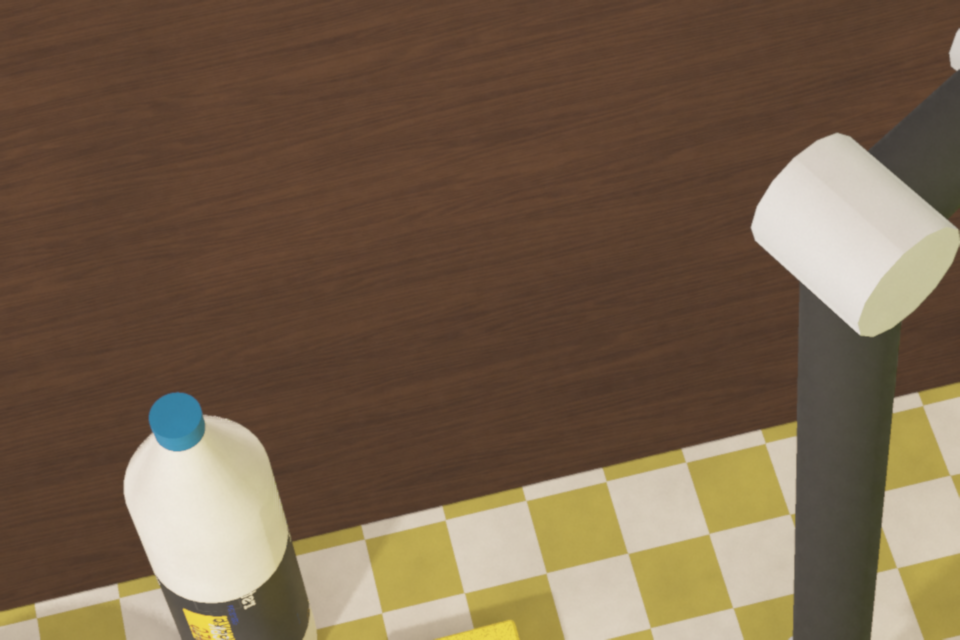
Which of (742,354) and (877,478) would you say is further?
(742,354)

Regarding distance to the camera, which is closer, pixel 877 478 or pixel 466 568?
pixel 877 478

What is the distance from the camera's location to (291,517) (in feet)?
7.690

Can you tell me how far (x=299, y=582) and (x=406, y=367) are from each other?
90.4 cm

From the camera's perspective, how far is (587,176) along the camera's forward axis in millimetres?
2538

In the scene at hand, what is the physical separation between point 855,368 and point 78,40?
5.806ft

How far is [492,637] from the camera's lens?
1.571m

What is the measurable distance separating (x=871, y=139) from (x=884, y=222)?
160.1cm

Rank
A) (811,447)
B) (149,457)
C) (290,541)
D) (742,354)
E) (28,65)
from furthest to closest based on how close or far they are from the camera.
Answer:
(28,65), (742,354), (290,541), (149,457), (811,447)

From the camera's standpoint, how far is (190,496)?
1377 mm

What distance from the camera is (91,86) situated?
264.3 centimetres

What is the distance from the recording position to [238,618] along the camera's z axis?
148.4 centimetres

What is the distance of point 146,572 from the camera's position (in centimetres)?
232.2

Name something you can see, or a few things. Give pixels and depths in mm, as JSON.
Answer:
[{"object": "bottle", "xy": [215, 528], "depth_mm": 1391}]

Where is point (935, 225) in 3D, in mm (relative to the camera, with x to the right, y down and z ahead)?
(186, -39, 970)

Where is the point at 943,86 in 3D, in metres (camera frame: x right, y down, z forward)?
(0.210, -0.106, 1.079)

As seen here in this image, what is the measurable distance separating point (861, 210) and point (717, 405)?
4.652 ft

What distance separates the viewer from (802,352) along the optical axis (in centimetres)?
107.6
